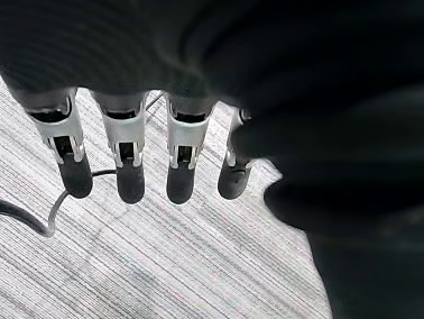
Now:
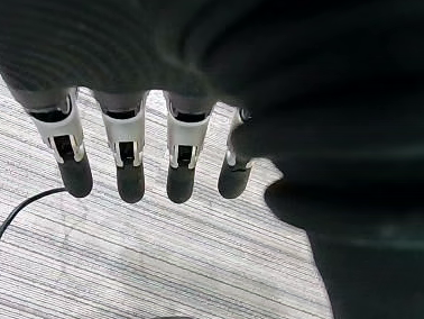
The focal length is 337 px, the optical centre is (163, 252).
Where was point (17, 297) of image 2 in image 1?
[46, 276]
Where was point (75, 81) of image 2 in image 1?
on the gripper
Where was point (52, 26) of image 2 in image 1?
on the gripper
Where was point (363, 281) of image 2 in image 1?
on the gripper
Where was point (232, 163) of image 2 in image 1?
on the gripper
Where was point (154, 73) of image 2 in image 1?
on the gripper
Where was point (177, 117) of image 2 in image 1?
on the gripper
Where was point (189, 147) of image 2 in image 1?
on the gripper
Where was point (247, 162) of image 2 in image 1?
on the gripper
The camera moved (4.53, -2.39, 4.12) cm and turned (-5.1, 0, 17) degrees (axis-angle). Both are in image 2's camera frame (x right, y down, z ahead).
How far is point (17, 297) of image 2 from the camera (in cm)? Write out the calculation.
Same point in image 1: (46, 276)
Lens distortion: small
With the camera's turn undone = (46, 276) rotated by (5.1, 0, -17) degrees = (54, 279)
Disparity in x = 54 - 17 = 37 px
Pixels from centre = 54 - 163 = -109 px
Depth = (focal length × move right - pixels from centre × move ahead) / disparity = (337 × 4.53 - (-109) × 4.12) / 37 = (1526.61 - (-449.08)) / 37 = 1975.69 / 37 = 53.4 cm
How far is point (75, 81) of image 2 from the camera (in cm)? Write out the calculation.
Same point in image 1: it moves with the camera, so can't triangulate
Depth ≈ 8.0 cm
